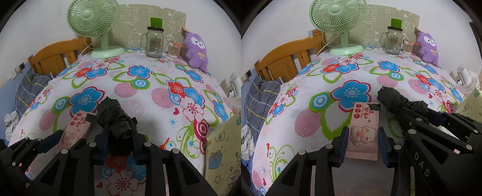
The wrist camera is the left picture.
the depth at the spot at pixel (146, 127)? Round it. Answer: around 15 cm
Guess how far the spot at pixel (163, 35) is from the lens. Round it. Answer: around 28 cm
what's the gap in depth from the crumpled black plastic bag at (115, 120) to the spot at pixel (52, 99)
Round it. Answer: around 9 cm
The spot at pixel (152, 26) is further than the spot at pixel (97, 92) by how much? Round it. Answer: around 5 cm
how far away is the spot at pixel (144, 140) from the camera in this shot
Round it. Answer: around 8 cm
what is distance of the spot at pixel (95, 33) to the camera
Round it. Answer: around 28 cm
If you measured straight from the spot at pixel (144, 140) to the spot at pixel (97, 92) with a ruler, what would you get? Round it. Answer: around 16 cm
